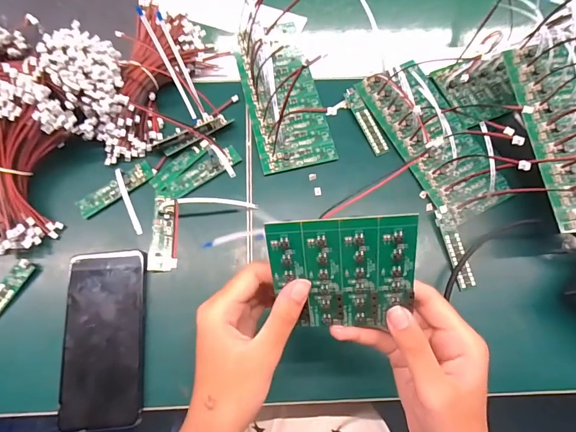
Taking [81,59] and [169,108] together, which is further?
[169,108]

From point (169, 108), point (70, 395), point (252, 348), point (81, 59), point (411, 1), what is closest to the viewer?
point (252, 348)

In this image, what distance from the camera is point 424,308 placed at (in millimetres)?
236

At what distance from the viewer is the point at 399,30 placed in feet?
1.513

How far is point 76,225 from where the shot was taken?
370mm

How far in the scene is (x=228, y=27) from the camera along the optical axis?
443 mm

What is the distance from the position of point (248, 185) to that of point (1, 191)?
235 mm

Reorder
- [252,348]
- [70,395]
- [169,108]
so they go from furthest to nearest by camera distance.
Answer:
[169,108], [70,395], [252,348]

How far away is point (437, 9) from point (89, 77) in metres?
0.425

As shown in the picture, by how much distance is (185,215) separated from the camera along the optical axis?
0.369m

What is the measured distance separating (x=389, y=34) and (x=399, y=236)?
346 mm

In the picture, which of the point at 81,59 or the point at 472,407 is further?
the point at 81,59

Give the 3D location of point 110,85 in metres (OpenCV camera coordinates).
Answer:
(-0.179, -0.131, 0.358)

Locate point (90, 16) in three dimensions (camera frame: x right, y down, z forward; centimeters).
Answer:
(-24.4, -24.7, 43.9)

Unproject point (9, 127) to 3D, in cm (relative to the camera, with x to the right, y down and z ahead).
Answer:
(-26.0, -8.3, 33.2)

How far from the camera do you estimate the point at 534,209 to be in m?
0.376

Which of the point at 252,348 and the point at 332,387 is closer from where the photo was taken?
the point at 252,348

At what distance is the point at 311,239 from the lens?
21.7 centimetres

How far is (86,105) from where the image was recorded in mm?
356

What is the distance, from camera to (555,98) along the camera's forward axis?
0.368m

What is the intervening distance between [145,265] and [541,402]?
1.183 meters

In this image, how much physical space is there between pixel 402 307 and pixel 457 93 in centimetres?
30.3

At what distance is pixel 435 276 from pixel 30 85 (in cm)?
43.5
